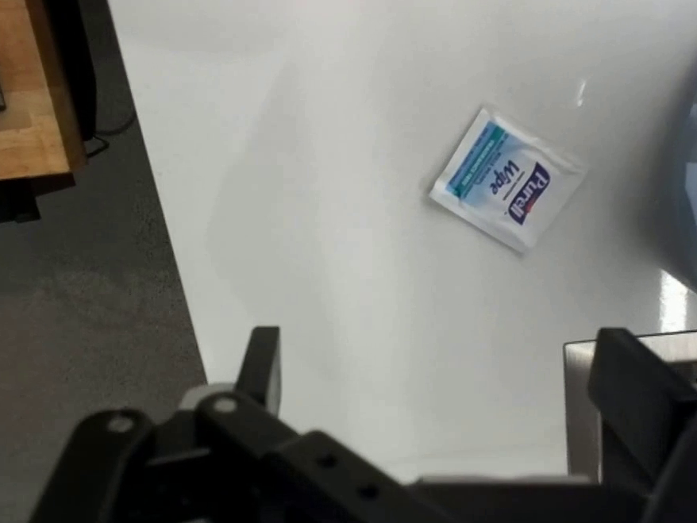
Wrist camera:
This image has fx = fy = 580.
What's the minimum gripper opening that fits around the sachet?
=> Around 6.0 cm, I'd say.
